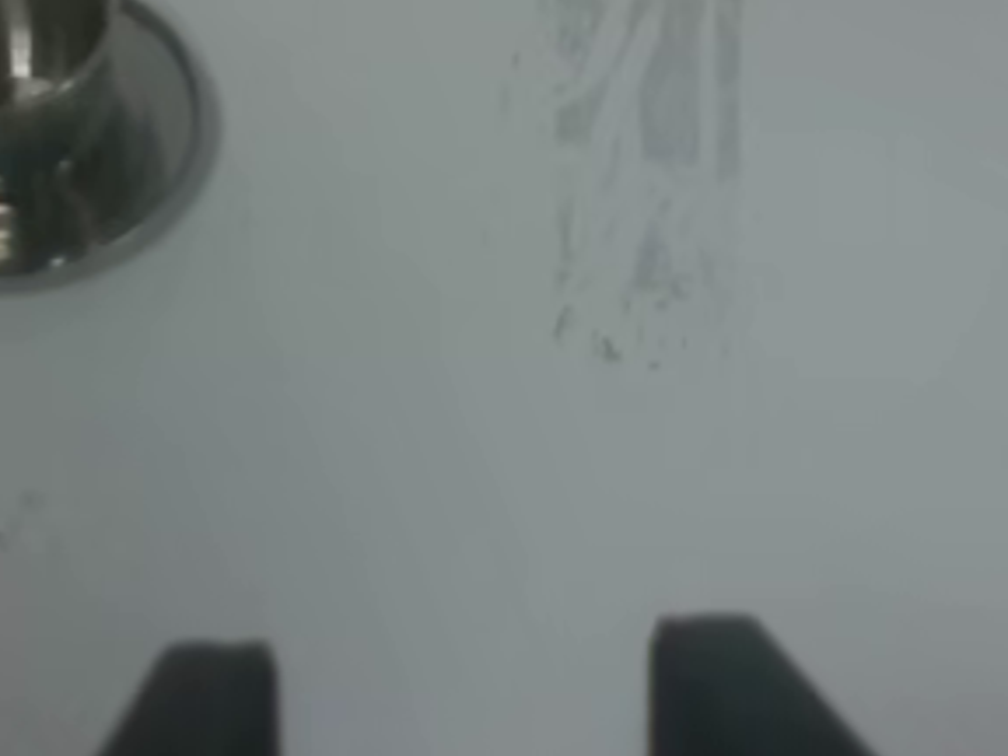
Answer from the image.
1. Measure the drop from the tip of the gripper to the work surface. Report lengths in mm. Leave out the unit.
252
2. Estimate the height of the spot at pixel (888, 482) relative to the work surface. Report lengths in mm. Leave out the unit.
0
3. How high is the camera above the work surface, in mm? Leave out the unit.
363
